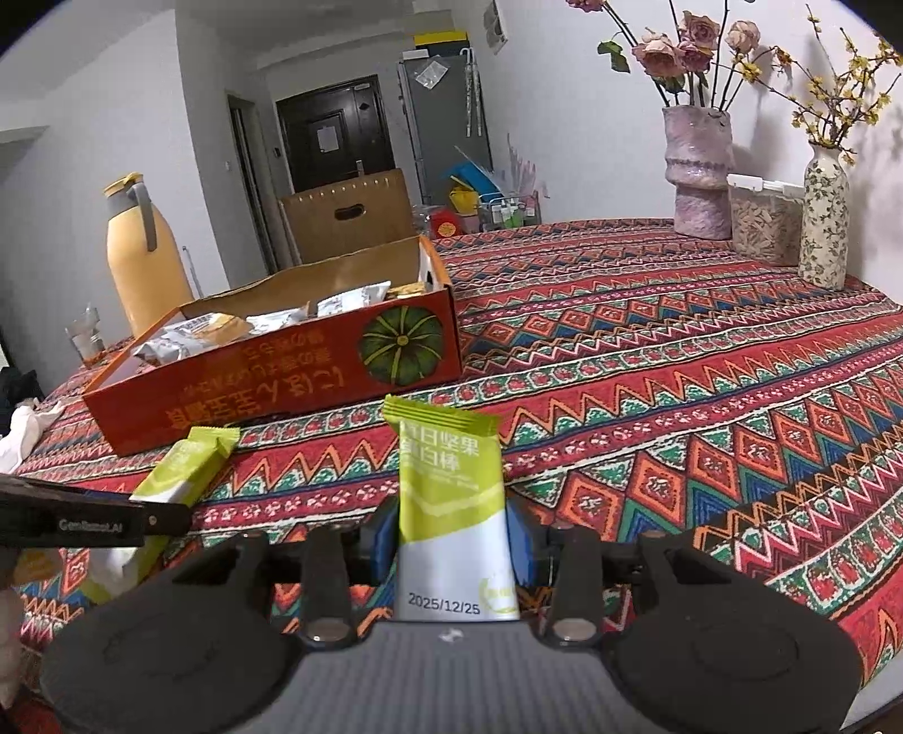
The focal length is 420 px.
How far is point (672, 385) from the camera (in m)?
0.251
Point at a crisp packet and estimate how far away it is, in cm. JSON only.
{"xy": [456, 574], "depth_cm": 11.1}
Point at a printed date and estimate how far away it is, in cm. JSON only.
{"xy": [428, 602], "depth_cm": 10.4}
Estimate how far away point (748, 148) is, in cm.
51.0
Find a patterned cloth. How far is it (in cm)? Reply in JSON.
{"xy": [672, 383], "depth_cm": 25.3}
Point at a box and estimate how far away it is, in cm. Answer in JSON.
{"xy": [333, 220], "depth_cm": 115.3}
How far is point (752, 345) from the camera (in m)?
0.276
